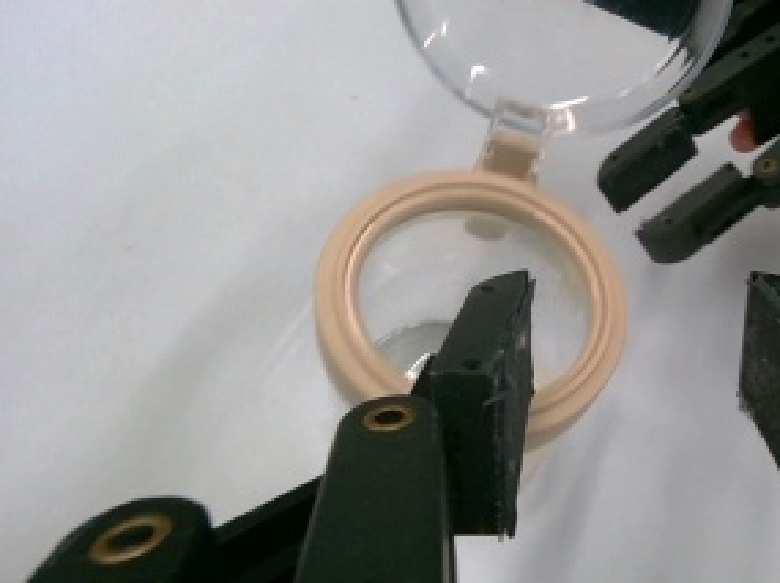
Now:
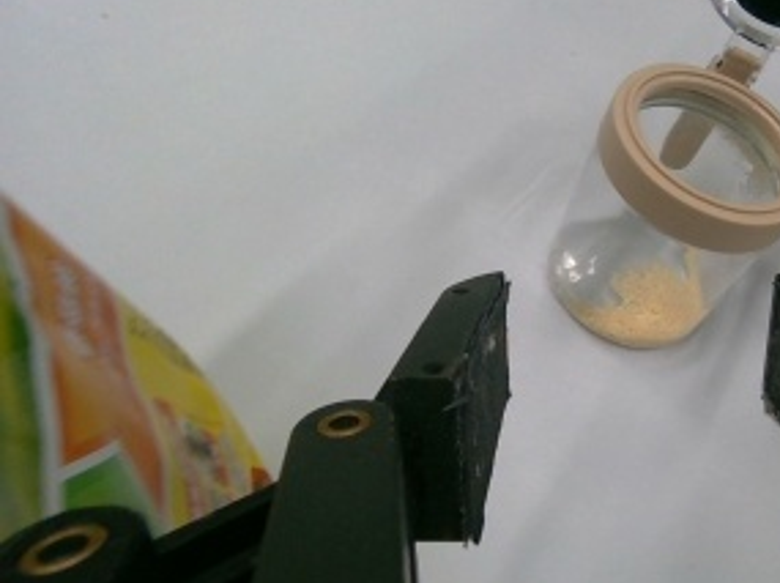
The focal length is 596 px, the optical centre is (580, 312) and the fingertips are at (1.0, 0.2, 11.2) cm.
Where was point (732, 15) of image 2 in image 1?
[482, 95]
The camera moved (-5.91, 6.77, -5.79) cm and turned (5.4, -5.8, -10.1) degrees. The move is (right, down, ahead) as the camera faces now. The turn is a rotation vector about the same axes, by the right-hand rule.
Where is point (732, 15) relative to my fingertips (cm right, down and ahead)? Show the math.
Same point in image 1: (482, 95)
Lens distortion: small
Corrected for the turn = (482, 95) rotated by (-5.4, 5.8, 10.1) degrees = (578, 150)
Disparity in x = 578 - 732 = -154 px
Pixels from centre = 578 - 580 = -2 px
Depth = (focal length * move right - pixels from centre * move ahead) / disparity = (596 * (-5.91) - (-2) * (-5.79)) / (-154) = (-3522.36 - 11.58) / (-154) = -3533.94 / (-154) = 22.9 cm
Right of the camera = (x - centre x) * depth / focal length = (732 - 580) * 22.9 / 596 = 5.8 cm
Down from the camera = (y - centre y) * depth / focal length = (15 - 312) * 22.9 / 596 = -11.4 cm
Offset = (right, down, depth) - fingertips = (5.8, -11.4, 22.9) - (1.0, 0.2, 11.2) = (4.8, -11.6, 11.7) cm
Between the fingers? no
